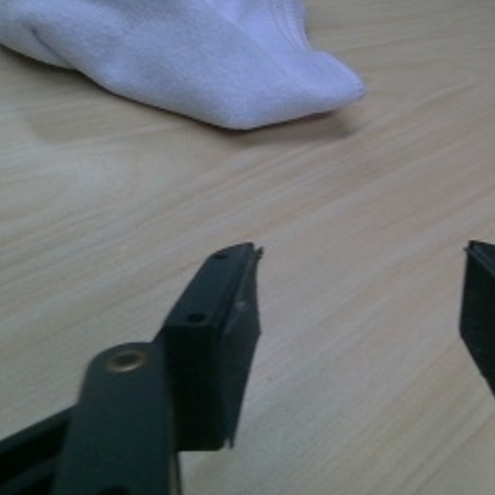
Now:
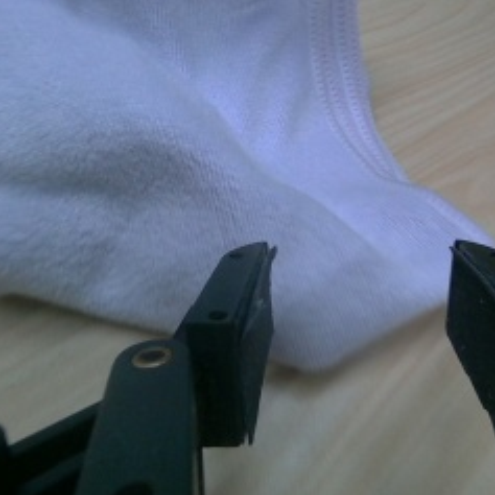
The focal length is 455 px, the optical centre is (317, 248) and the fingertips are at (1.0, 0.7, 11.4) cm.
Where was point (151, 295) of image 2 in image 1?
[141, 71]
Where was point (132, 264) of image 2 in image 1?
[131, 55]
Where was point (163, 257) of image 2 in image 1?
[150, 48]
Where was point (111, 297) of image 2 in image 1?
[117, 73]
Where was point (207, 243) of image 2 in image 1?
[177, 41]
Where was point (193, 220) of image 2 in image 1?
[170, 27]
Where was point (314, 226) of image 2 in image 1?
[243, 45]
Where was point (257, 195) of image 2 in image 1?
[210, 17]
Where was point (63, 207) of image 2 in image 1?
[94, 9]
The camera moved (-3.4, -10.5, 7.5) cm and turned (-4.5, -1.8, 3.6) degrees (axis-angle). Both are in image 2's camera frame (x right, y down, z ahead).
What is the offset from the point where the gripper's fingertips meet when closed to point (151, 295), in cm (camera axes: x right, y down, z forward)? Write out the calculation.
Match in image 1: (141, 71)
Lens distortion: small
Without the rotation = (141, 71) rotated by (4.5, 1.8, -3.6) degrees = (140, 42)
Shift in y = 42 - 295 = -253 px
Pixels from centre = 42 - 248 = -206 px
Depth = (focal length * move down - pixels from centre * move ahead) / shift = (455 * (-10.5) - (-206) * 7.5) / (-253) = (-4777.5 - (-1545)) / (-253) = -3232.5 / (-253) = 12.8 cm
Right of the camera = (x - centre x) * depth / focal length = (151 - 317) * 12.8 / 455 = -4.7 cm
Down from the camera = (y - centre y) * depth / focal length = (295 - 248) * 12.8 / 455 = 1.3 cm
From the fingertips = (right, down, depth) - fingertips = (-4.7, 1.3, 12.8) - (1.0, 0.7, 11.4) = (-5.7, 0.6, 1.4) cm
Would the fingertips close on that exact spot? no
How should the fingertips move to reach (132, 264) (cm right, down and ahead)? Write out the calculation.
Match in image 1: (131, 55)
Lens distortion: small
Without the rotation = (131, 55) rotated by (4.5, 1.8, -3.6) degrees = (128, 26)
Shift in y = 26 - 264 = -238 px
Pixels from centre = 26 - 248 = -222 px
Depth = (focal length * move down - pixels from centre * move ahead) / shift = (455 * (-10.5) - (-222) * 7.5) / (-238) = (-4777.5 - (-1665)) / (-238) = -3112.5 / (-238) = 13.1 cm
Right of the camera = (x - centre x) * depth / focal length = (132 - 317) * 13.1 / 455 = -5.3 cm
Down from the camera = (y - centre y) * depth / focal length = (264 - 248) * 13.1 / 455 = 0.5 cm
From the fingertips = (right, down, depth) - fingertips = (-5.3, 0.5, 13.1) - (1.0, 0.7, 11.4) = (-6.3, -0.2, 1.7) cm
Would the fingertips close on that exact spot? no
